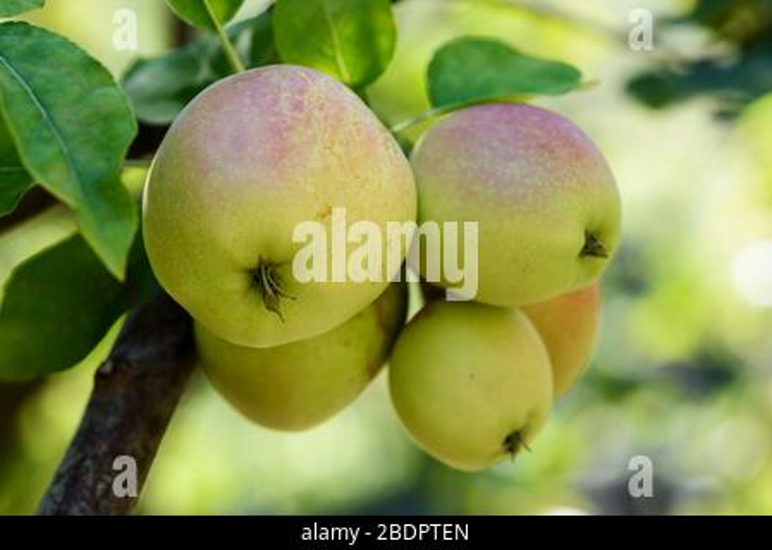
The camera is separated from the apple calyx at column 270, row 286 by fifty centimetres.
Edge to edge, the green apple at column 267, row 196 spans seven centimetres.
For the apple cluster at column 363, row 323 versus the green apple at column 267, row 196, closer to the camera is the green apple.
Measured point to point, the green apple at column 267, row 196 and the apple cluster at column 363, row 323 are eight centimetres apart.
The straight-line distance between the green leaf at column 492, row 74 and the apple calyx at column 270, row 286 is twelve centimetres.
